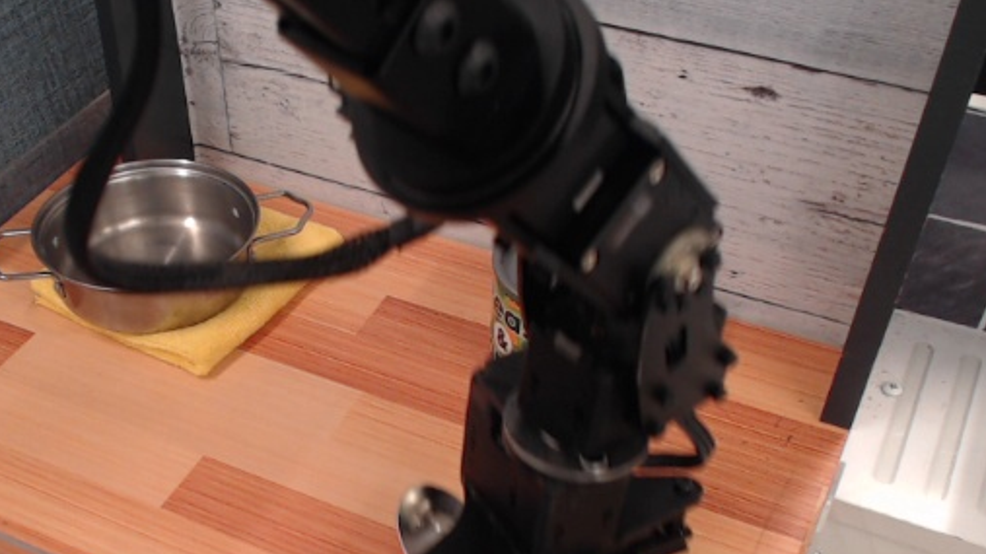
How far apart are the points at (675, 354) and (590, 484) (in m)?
0.04
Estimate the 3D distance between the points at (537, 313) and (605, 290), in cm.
4.5
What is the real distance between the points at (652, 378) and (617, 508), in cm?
6.5
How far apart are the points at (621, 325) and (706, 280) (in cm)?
3.0
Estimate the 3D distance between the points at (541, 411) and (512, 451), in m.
0.02
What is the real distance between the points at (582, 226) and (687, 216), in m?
0.03
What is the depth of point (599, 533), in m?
0.35
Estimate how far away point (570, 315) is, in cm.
30.5
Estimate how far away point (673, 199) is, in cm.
25.7
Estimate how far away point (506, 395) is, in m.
0.34
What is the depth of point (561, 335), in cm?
29.9
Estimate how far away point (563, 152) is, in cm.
20.6
